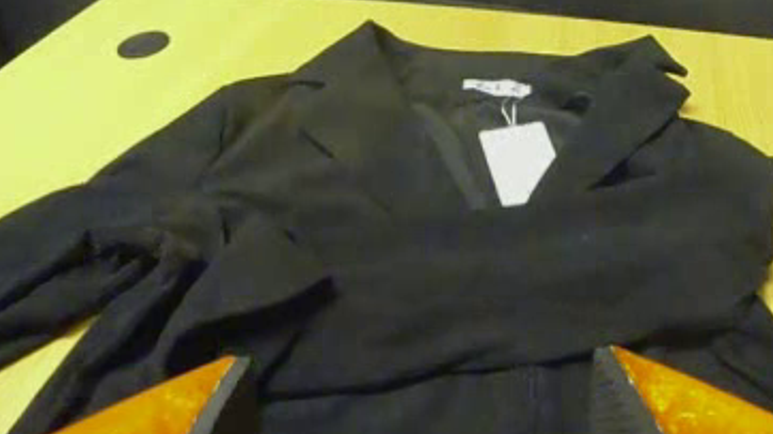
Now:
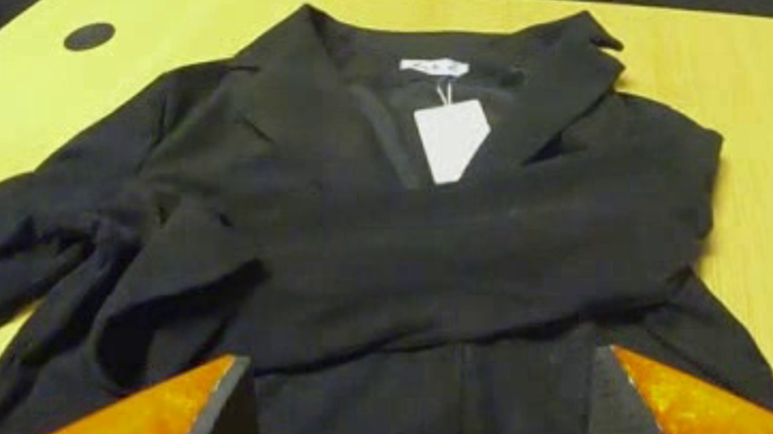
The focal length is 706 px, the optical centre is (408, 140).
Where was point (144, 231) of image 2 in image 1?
[208, 248]
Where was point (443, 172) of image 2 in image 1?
[509, 194]
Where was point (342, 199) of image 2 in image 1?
[408, 219]
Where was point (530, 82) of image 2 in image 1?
[595, 105]
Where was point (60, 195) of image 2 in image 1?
[118, 209]
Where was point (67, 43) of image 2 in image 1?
[120, 51]
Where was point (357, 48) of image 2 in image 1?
[419, 66]
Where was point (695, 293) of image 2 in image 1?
[761, 319]
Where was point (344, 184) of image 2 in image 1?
[410, 204]
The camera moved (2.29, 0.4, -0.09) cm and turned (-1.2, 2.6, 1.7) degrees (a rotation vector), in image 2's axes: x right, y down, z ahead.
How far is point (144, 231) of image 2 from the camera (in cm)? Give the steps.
Same point in image 1: (208, 248)
Lens distortion: too large to triangulate
Estimated depth ≈ 38.0 cm
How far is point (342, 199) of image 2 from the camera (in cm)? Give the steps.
Same point in image 1: (408, 219)
Lens distortion: too large to triangulate
Estimated depth ≈ 41.1 cm
